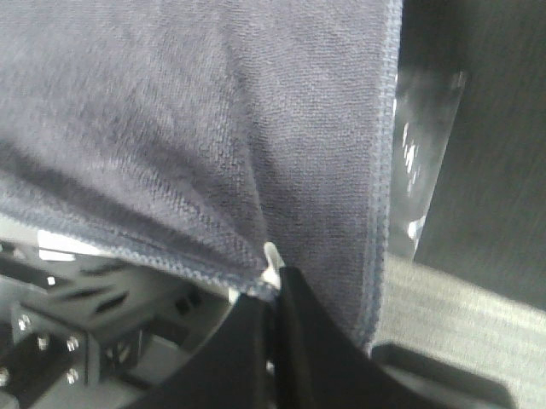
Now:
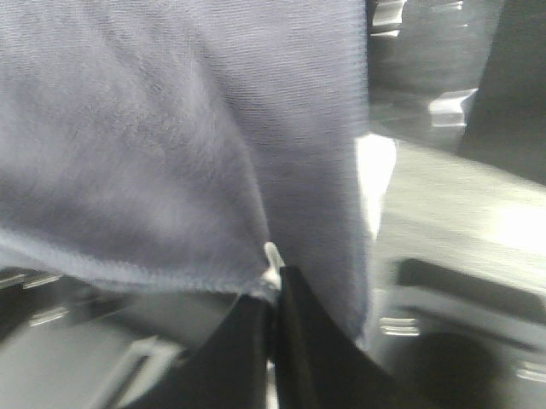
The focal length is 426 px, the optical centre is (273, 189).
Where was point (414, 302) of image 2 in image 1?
hidden
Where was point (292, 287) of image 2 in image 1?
on the gripper
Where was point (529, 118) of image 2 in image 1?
[484, 248]
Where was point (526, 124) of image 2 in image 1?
[482, 253]
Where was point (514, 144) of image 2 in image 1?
[474, 266]
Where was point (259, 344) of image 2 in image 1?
on the gripper
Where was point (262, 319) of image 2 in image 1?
on the gripper
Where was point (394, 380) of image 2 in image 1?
on the gripper
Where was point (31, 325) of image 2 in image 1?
[56, 385]
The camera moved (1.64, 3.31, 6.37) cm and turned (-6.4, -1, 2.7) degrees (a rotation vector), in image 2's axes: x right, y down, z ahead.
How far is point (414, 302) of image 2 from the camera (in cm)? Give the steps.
Same point in image 1: hidden, so can't triangulate
Estimated depth ≈ 24.0 cm
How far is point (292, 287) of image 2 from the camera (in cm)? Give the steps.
Same point in image 1: it moves with the camera, so can't triangulate
Estimated depth ≈ 10.2 cm
